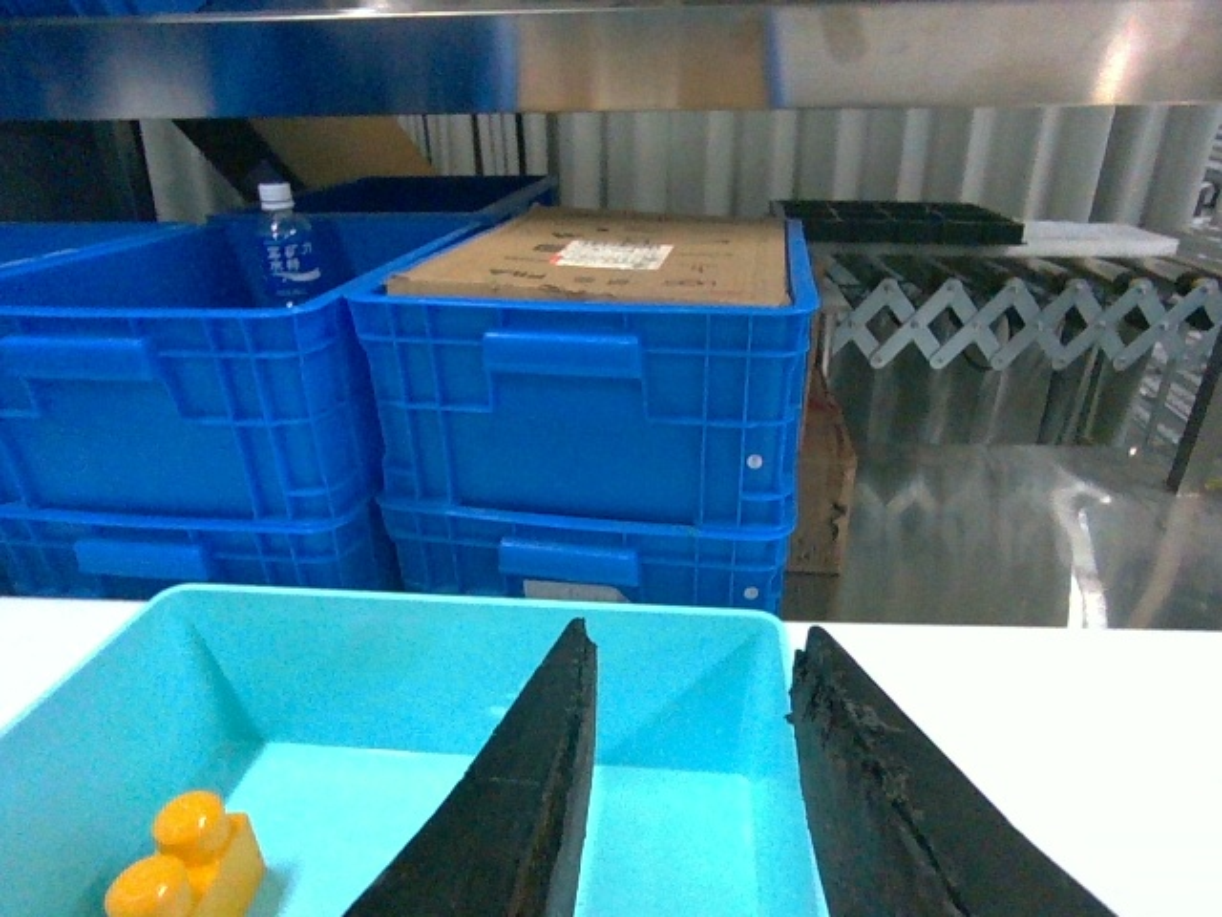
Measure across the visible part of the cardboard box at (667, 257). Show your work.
Actual size ~ 28.2 cm
Edges: (448, 251), (786, 261)
Size in pixels = sqrt((786 - 448)**2 + (261 - 251)**2) = 338 px
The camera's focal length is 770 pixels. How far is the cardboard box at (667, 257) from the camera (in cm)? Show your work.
Distance = focal length * actual size / size in pixels = 770 * 28.2 / 338 = 64.2 cm
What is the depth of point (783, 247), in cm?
69.7
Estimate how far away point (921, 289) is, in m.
1.239
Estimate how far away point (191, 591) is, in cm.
39.7
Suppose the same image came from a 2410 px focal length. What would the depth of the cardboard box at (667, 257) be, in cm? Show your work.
Distance = focal length * actual size / size in pixels = 2410 * 28.2 / 338 = 201.1 cm
